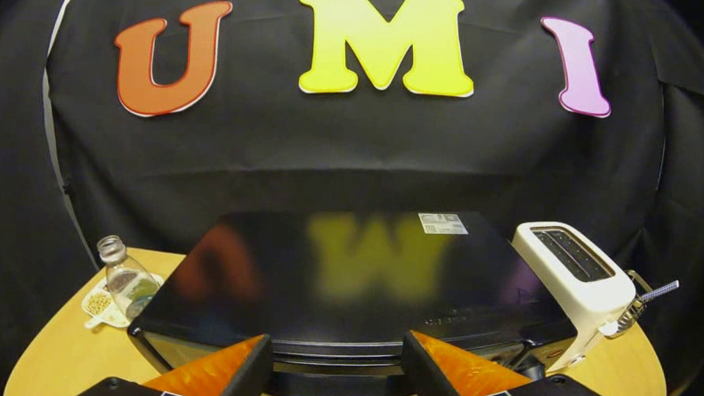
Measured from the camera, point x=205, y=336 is 132 mm away.
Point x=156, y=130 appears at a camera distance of 460 mm.
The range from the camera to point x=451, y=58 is 445 mm.
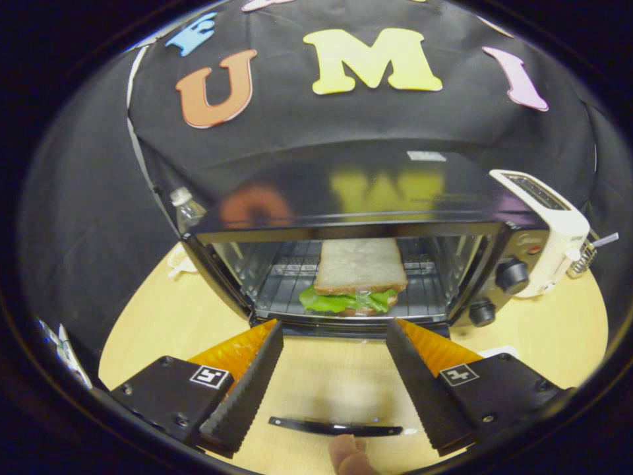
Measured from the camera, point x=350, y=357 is 221 mm away.
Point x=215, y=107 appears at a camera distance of 470 mm.
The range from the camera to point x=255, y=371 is 82 mm.
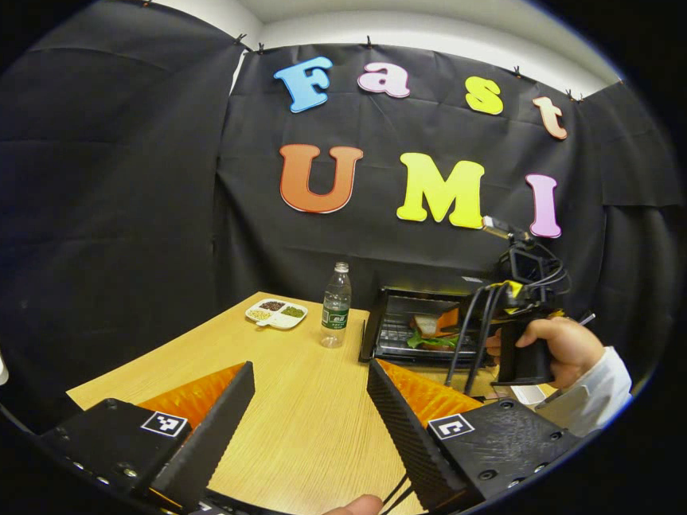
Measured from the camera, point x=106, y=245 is 465 mm away.
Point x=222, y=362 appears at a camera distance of 401 mm.
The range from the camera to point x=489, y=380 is 412 mm.
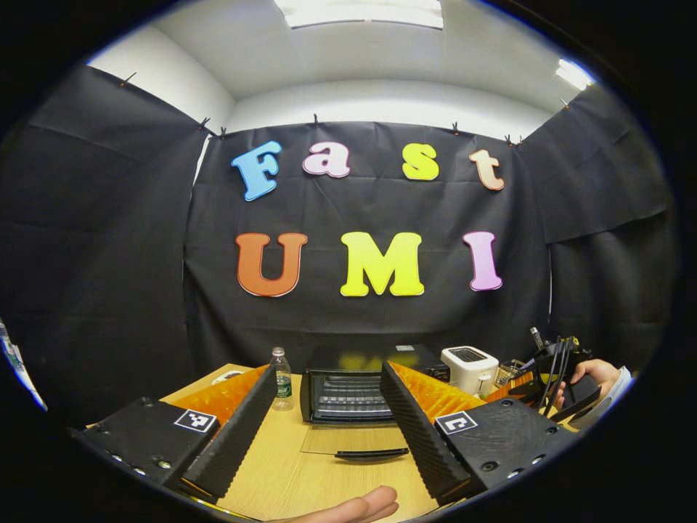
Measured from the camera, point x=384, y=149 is 965 mm away.
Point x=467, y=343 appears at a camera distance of 811 mm.
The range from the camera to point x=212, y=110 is 1172 mm.
